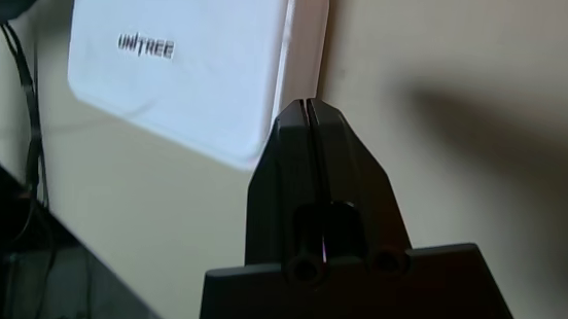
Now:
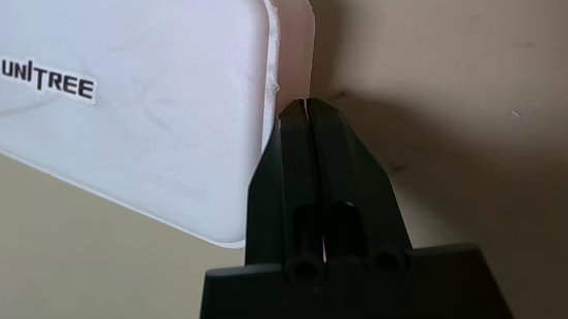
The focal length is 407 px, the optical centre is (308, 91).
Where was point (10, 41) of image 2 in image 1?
[105, 27]
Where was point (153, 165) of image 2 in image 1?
[198, 79]
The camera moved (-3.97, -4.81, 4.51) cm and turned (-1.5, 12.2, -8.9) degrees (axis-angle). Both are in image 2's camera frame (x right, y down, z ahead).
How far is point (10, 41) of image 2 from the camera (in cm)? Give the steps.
Same point in image 1: (105, 27)
Lens distortion: small
Without the rotation = (105, 27) rotated by (1.5, -12.2, 8.9) degrees = (-3, -37)
Shift in y = -37 - 41 = -78 px
Pixels from centre = -37 - 91 = -128 px
Depth = (focal length · move down - pixels from centre · move ahead) / shift = (407 · (-4.81) - (-128) · 4.51) / (-78) = (-1957.67 - (-577.28)) / (-78) = -1380.39 / (-78) = 17.7 cm
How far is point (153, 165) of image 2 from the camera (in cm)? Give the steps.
Same point in image 1: (198, 79)
Lens distortion: small
Without the rotation = (198, 79) rotated by (1.5, -12.2, 8.9) degrees = (102, 41)
Shift in y = 41 - 165 = -124 px
Pixels from centre = 41 - 91 = -50 px
Depth = (focal length · move down - pixels from centre · move ahead) / shift = (407 · (-4.81) - (-50) · 4.51) / (-124) = (-1957.67 - (-225.5)) / (-124) = -1732.17 / (-124) = 14.0 cm
